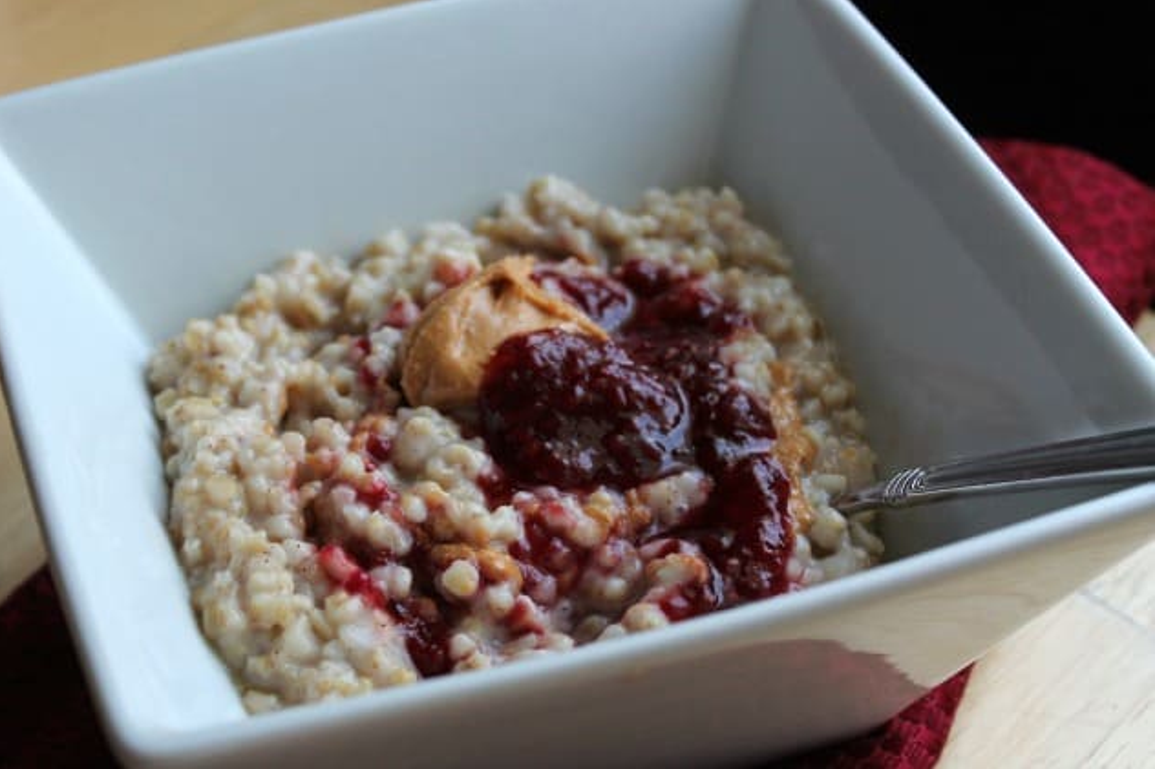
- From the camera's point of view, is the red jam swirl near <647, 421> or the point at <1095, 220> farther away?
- the point at <1095, 220>
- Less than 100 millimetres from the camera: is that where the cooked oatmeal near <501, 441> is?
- no
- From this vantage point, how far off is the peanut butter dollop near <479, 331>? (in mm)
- 332 millimetres
